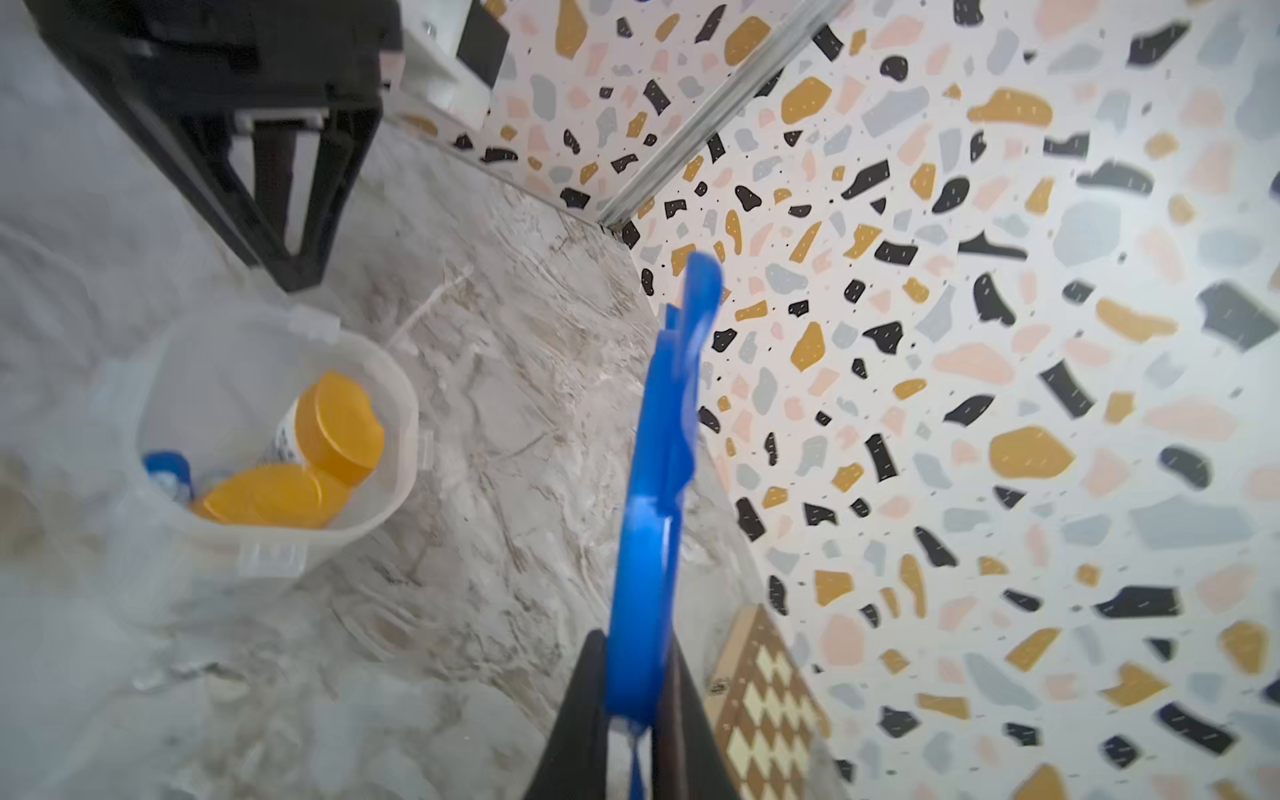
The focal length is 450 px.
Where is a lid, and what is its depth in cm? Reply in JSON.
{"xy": [340, 431], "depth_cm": 16.6}
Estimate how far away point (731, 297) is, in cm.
68.3
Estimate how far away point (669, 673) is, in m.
0.078
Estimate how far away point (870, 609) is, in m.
0.557
